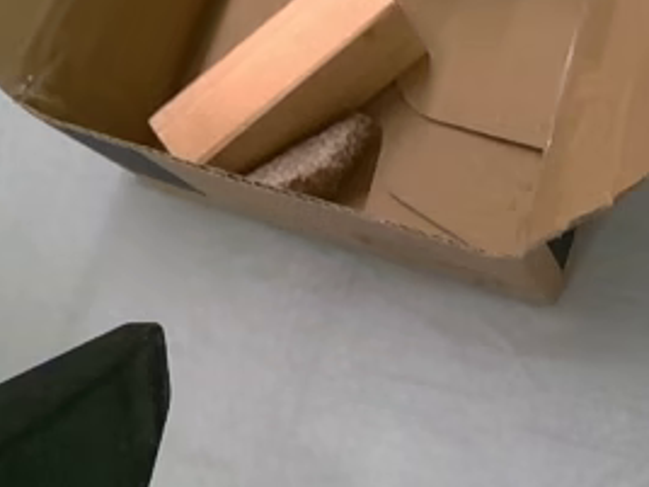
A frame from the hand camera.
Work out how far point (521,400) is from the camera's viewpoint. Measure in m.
About 0.421 m

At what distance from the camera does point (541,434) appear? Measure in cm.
About 41.4 cm

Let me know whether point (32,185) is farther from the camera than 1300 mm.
No

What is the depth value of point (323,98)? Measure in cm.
About 45.0 cm

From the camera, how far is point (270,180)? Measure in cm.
About 44.9 cm

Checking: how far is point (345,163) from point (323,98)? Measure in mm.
About 33 mm

